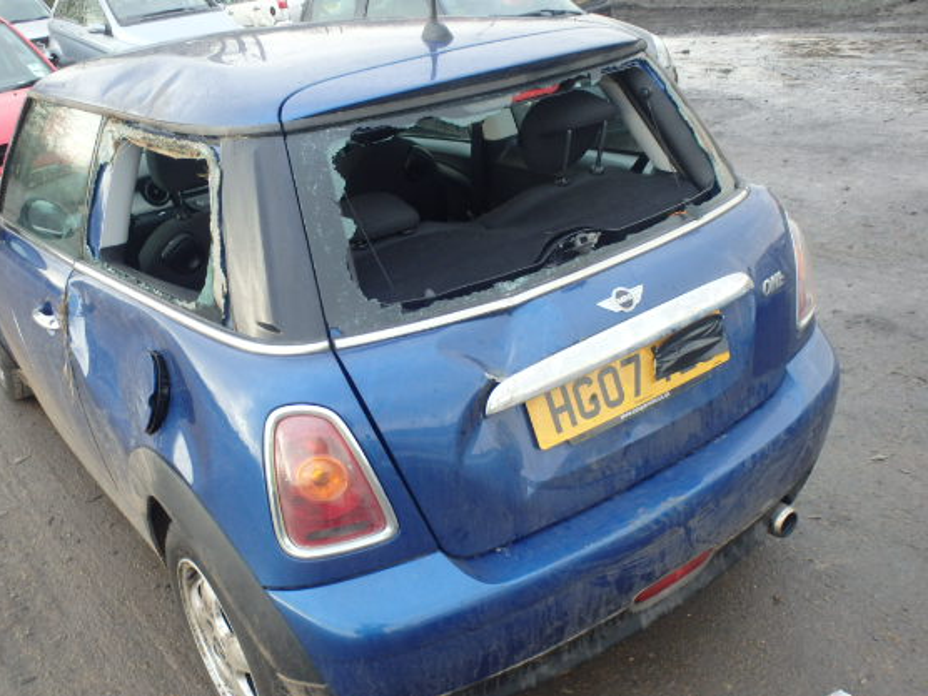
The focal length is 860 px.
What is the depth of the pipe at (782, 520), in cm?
209.9
